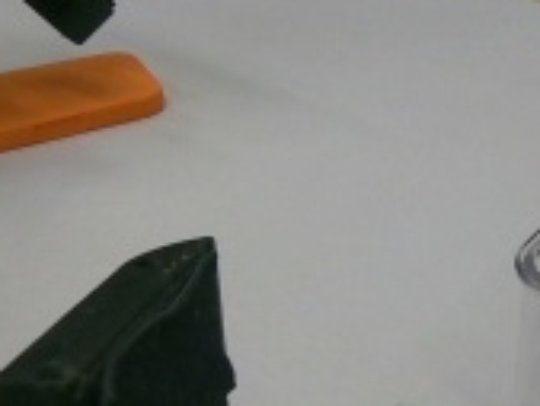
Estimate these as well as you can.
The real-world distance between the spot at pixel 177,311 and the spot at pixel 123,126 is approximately 298 mm.
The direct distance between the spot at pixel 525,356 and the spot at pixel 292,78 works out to 291 mm.
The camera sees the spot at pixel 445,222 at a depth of 269 mm.
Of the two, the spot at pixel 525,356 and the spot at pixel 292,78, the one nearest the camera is the spot at pixel 525,356.
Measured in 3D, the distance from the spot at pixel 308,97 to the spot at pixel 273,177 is 84 mm.
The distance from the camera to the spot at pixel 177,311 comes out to 82 mm.
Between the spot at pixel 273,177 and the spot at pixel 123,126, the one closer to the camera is the spot at pixel 273,177.
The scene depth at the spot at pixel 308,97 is 381 mm.
